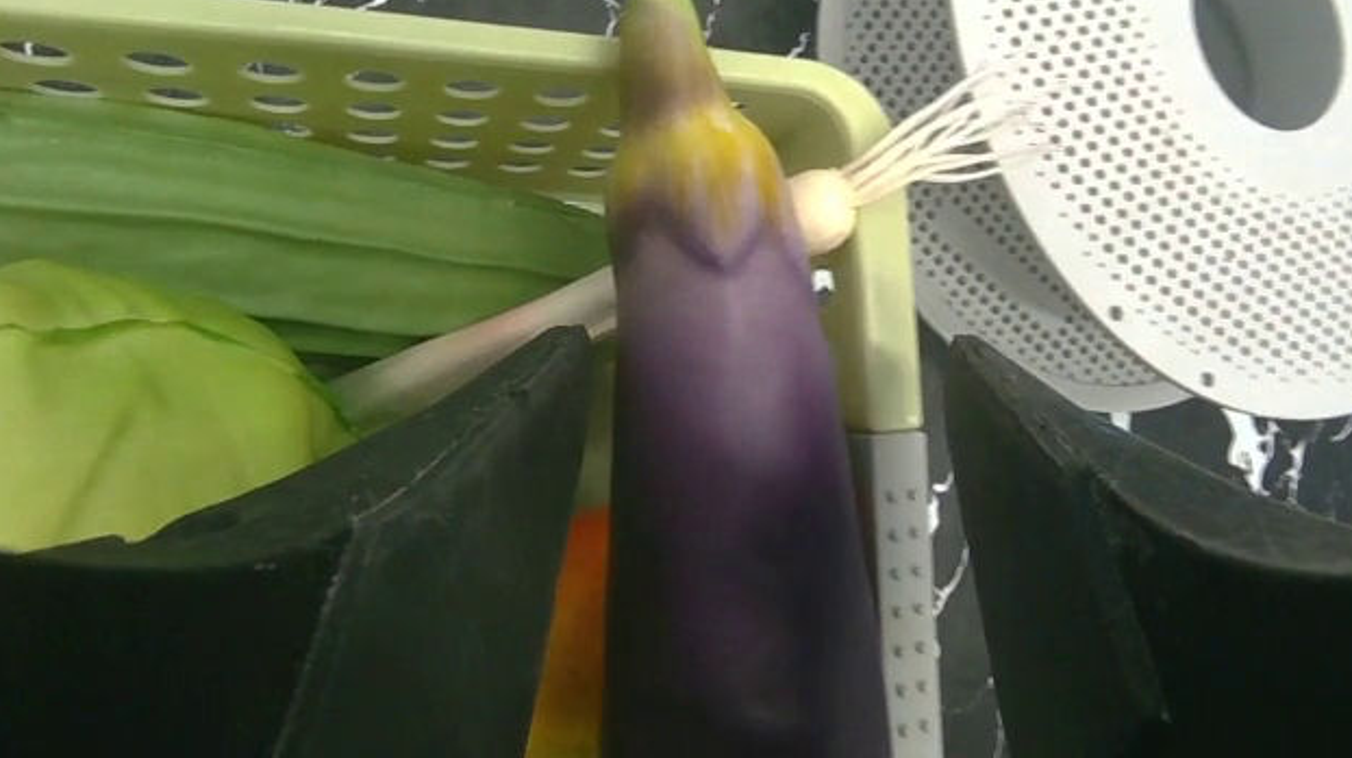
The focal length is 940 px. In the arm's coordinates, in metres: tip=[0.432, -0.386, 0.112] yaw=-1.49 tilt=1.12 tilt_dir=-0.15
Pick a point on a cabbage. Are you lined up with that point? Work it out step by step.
Cabbage: pixel (70, 387)
Going straight down, the gripper lands at: (761, 357)
Gap right in the image ≈ -0.087 m
Gap up in the image ≈ -0.007 m
Image right, in the arm's axes = (cos(yaw), sin(yaw)) = (cos(-1.49), sin(-1.49)) = (0.081, -0.997)
Image up, in the arm's axes = (-sin(yaw), cos(yaw)) = (0.997, 0.081)
Move = gap right × image right + gap up × image up = -0.087 × (0.081, -0.997) + (-0.007) × (0.997, 0.081) = (-0.014, 0.086) m
New position = tip + move = (0.432, -0.386) + (-0.014, 0.086) = (0.418, -0.300) m
Length of the move = √((-0.014)² + 0.086²) = 0.087 m
Lined up (within 0.02 m)? 0.087 ≥ 0.02, so no
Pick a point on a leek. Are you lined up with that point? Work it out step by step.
Leek: pixel (198, 224)
Going straight down, the gripper lands at: (761, 357)
Gap right in the image ≈ -0.083 m
Gap up in the image ≈ 0.020 m
Image right, in the arm's axes = (cos(yaw), sin(yaw)) = (cos(-1.49), sin(-1.49)) = (0.081, -0.997)
Image up, in the arm's axes = (-sin(yaw), cos(yaw)) = (0.997, 0.081)
Move = gap right × image right + gap up × image up = -0.083 × (0.081, -0.997) + 0.020 × (0.997, 0.081) = (0.013, 0.084) m
New position = tip + move = (0.432, -0.386) + (0.013, 0.084) = (0.445, -0.302) m
Length of the move = √(0.013² + 0.084²) = 0.085 m
Lined up (within 0.02 m)? 0.085 ≥ 0.02, so no
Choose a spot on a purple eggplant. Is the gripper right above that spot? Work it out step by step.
Purple eggplant: pixel (731, 435)
Going straight down, the gripper lands at: (761, 357)
Gap right in the image ≈ -0.010 m
Gap up in the image ≈ -0.011 m
Image right, in the arm's axes = (cos(yaw), sin(yaw)) = (cos(-1.49), sin(-1.49)) = (0.081, -0.997)
Image up, in the arm's axes = (-sin(yaw), cos(yaw)) = (0.997, 0.081)
Move = gap right × image right + gap up × image up = -0.010 × (0.081, -0.997) + (-0.011) × (0.997, 0.081) = (-0.012, 0.009) m
New position = tip + move = (0.432, -0.386) + (-0.012, 0.009) = (0.420, -0.377) m
Length of the move = √((-0.012)² + 0.009²) = 0.015 m
Lined up (within 0.02 m)? 0.015 < 0.02, so yes
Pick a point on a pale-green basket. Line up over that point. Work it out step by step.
Pale-green basket: pixel (372, 85)
Going straight down, the gripper lands at: (761, 357)
Gap right in the image ≈ -0.060 m
Gap up in the image ≈ 0.043 m
Image right, in the arm's axes = (cos(yaw), sin(yaw)) = (cos(-1.49), sin(-1.49)) = (0.081, -0.997)
Image up, in the arm's axes = (-sin(yaw), cos(yaw)) = (0.997, 0.081)
Move = gap right × image right + gap up × image up = -0.060 × (0.081, -0.997) + 0.043 × (0.997, 0.081) = (0.038, 0.063) m
New position = tip + move = (0.432, -0.386) + (0.038, 0.063) = (0.470, -0.323) m
Length of the move = √(0.038² + 0.063²) = 0.074 m
Lined up before moving (within 0.02 m)? 0.074 ≥ 0.02, so no
